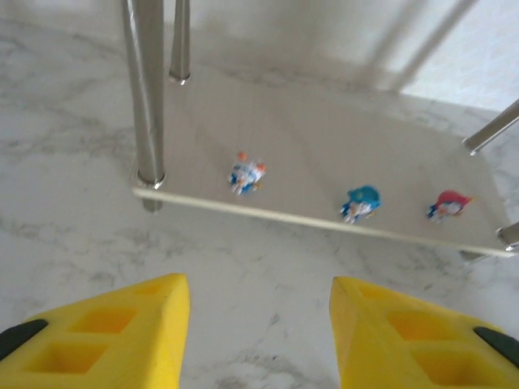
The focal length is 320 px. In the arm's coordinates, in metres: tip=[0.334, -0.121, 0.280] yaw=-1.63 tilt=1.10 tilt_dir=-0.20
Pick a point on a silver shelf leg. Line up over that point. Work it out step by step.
Silver shelf leg: at (143, 15)
Where the gripper would land: (187, 361)
Offset right in the image ~ -0.067 m
Offset up in the image ~ 0.155 m
Image right, in the arm's axes = (cos(yaw), sin(yaw)) = (cos(-1.63), sin(-1.63)) = (-0.059, -0.998)
Image up, in the arm's axes = (-sin(yaw), cos(yaw)) = (0.998, -0.059)
Move = offset right * image right + offset up * image up = -0.067 * (-0.059, -0.998) + 0.155 * (0.998, -0.059) = (0.159, 0.058) m
New position = tip + move = (0.334, -0.121) + (0.159, 0.058) = (0.493, -0.063) m
Distance to move = sqrt(0.159**2 + 0.058**2) = 0.169 m
Already lined up (within 0.02 m)? 0.169 >= 0.02, so no
